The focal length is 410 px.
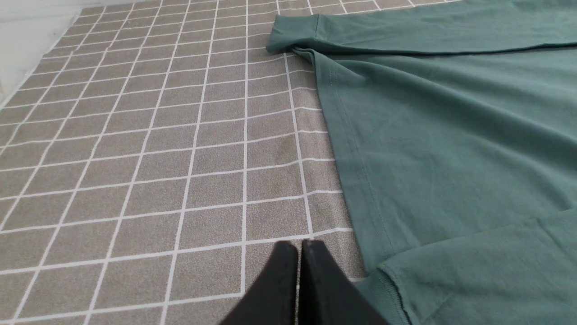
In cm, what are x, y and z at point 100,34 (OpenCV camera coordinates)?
(-28.1, -19.7, 60.6)

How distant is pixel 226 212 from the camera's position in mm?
311

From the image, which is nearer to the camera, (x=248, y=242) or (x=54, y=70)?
(x=248, y=242)

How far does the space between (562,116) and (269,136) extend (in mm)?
258

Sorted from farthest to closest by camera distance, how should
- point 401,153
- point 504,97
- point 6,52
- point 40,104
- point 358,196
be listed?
point 6,52 → point 40,104 → point 504,97 → point 401,153 → point 358,196

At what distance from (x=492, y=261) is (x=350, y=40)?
32.4cm

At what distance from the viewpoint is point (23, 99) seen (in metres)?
0.474

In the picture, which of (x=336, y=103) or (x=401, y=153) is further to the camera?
(x=336, y=103)

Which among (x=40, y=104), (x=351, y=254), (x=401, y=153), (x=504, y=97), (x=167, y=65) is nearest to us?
(x=351, y=254)

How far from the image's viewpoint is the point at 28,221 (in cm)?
32.2

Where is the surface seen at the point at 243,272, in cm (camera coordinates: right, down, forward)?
(-3.1, 6.9, 26.8)

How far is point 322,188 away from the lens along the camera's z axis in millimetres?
320

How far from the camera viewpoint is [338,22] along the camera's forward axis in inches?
21.23

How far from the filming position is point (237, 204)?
31.7 cm

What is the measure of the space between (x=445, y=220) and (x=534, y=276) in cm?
6.2

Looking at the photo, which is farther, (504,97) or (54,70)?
(54,70)

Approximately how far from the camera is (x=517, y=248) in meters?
0.264

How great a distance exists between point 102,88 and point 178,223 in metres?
0.256

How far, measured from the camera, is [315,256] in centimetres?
10.3

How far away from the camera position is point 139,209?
32.2cm

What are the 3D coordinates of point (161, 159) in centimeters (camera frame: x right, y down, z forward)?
(-11.6, -0.7, 36.8)

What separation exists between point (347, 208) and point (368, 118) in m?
0.118

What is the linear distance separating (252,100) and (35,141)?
0.219m
